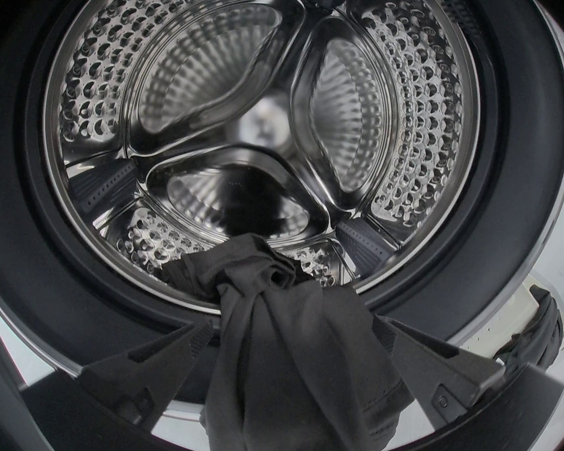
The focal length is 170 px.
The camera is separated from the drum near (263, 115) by 226 mm.
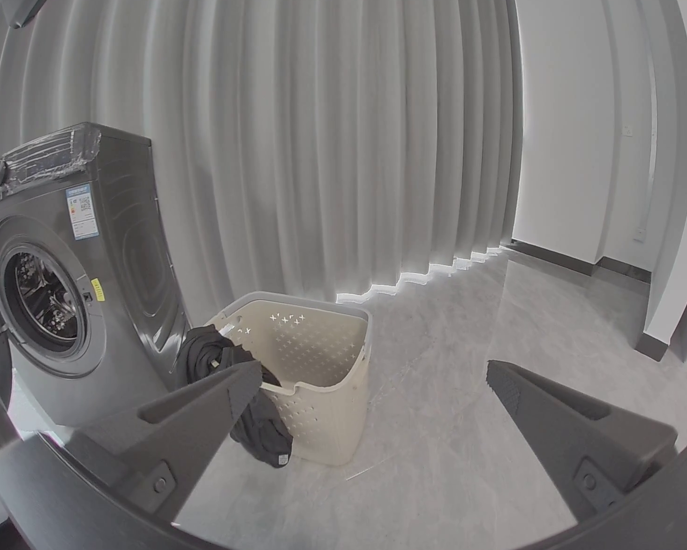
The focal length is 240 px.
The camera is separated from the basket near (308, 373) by 764 mm.
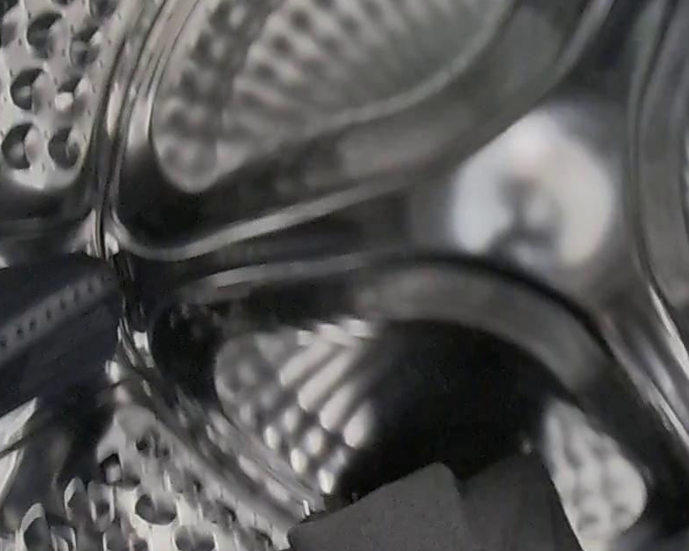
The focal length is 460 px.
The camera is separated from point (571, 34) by 185 mm.
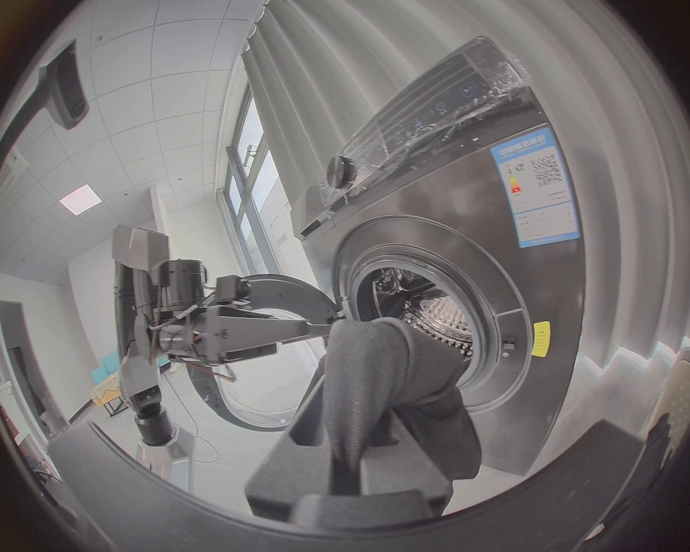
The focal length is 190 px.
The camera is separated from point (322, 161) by 871 mm.
